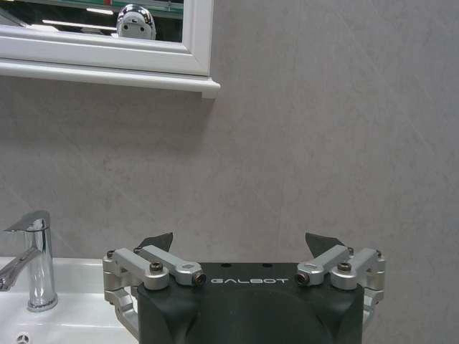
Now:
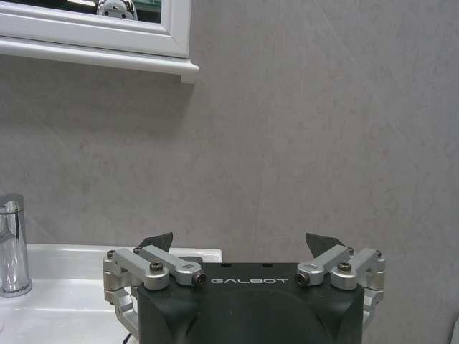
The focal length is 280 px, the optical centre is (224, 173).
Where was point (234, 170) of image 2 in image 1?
[255, 184]
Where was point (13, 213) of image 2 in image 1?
[41, 231]
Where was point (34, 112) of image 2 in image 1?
[59, 130]
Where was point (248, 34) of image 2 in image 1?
[268, 47]
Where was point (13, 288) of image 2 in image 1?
[41, 302]
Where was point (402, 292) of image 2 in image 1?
[431, 310]
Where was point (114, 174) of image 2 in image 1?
[136, 189]
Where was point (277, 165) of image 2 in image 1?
[299, 178]
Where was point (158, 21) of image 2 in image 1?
[180, 40]
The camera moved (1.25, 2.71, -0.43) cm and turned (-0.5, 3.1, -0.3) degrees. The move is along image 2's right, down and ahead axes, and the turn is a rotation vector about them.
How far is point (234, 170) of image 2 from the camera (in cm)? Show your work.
Same point in image 1: (255, 184)
Lens distortion: small
Corrected for the turn = (255, 184) rotated by (0.5, -3.1, 0.3) degrees = (240, 182)
Parallax in y = 182 − 170 = 12 px
Pixels from centre = 182 − 173 = 9 px
Depth = (focal length × move down − pixels from centre × move ahead) ÷ parallax = (280 × 2.71 − 9 × (-0.43)) ÷ 12 = (758.8 − (-3.87)) ÷ 12 = 762.67 ÷ 12 = 63.6 cm
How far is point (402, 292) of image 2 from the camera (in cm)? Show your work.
Same point in image 1: (431, 310)
Lens distortion: too large to triangulate
Depth by eye ≈ 75.2 cm
